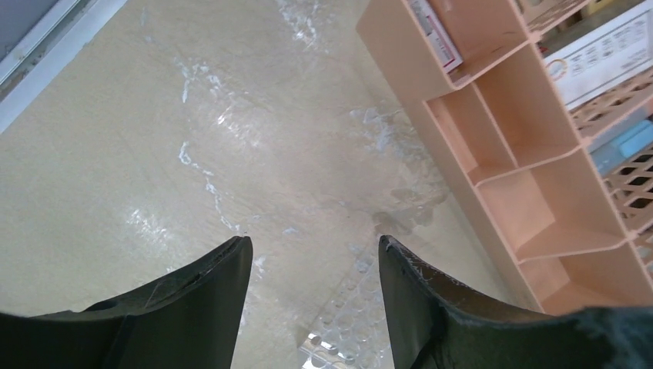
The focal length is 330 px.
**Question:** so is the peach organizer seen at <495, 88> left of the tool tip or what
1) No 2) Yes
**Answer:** 1)

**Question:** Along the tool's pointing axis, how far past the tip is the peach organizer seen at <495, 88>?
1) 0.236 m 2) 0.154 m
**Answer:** 2)

